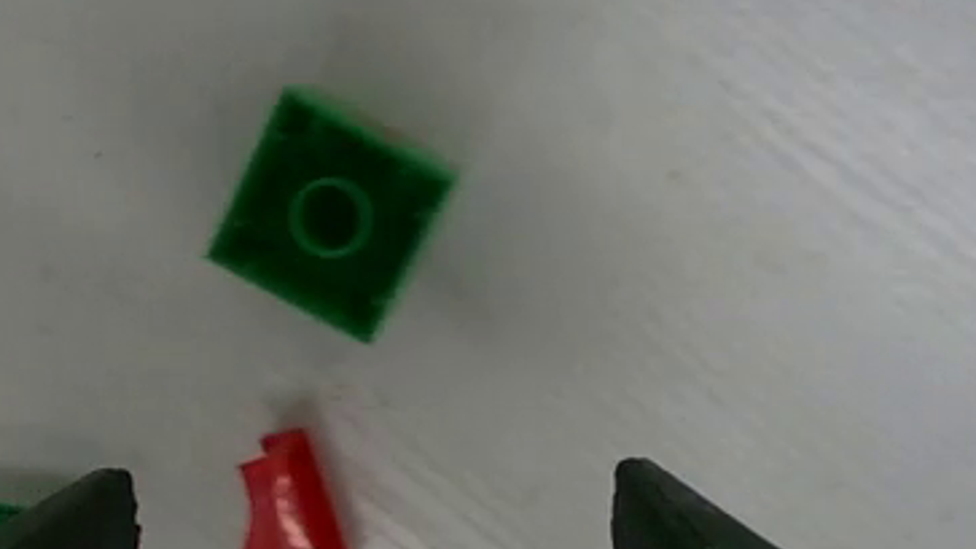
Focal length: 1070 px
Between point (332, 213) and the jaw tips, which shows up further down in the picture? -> The jaw tips.
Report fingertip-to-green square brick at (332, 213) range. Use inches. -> Approximately 2.0 inches.
